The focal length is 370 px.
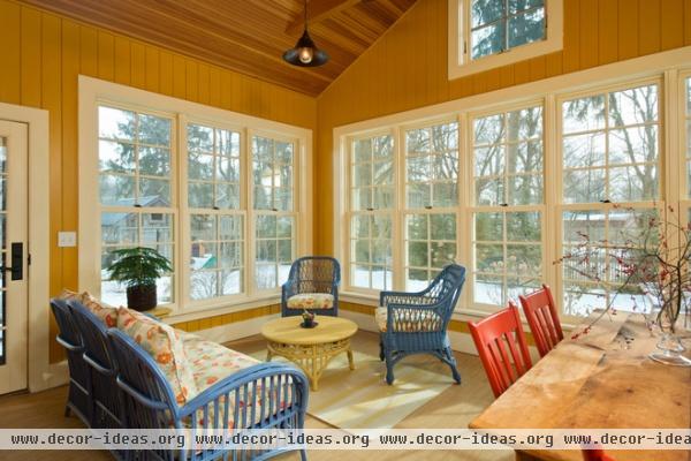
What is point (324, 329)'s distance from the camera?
3.16 meters

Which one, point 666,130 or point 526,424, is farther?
point 666,130

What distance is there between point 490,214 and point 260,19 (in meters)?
3.07

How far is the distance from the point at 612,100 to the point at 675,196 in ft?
3.08

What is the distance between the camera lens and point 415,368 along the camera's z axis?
338 centimetres

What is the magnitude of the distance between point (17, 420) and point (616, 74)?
5148 millimetres

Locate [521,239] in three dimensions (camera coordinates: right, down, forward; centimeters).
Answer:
(170, 8, 363)

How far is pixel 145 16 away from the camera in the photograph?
3.35m

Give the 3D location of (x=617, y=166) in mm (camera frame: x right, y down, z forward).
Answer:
(2290, -537, 3148)

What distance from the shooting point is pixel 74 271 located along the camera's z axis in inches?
127

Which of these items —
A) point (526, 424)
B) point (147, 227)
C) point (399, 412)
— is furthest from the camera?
point (147, 227)

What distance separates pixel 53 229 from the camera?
311 cm

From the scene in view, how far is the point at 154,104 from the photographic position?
3658 millimetres

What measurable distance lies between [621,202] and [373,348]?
2.63 meters

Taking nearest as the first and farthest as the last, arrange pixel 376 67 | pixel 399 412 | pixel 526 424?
pixel 526 424 → pixel 399 412 → pixel 376 67

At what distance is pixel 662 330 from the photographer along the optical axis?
5.04ft

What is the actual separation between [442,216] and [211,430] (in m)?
3.16

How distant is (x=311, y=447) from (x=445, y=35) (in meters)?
4.00

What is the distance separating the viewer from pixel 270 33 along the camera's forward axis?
4.00 meters

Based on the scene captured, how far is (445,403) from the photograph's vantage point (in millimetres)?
2727

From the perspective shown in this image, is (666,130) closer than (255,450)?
No

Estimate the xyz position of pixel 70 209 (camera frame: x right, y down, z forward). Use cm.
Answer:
(-235, -18, 320)

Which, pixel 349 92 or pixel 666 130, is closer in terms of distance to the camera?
pixel 666 130
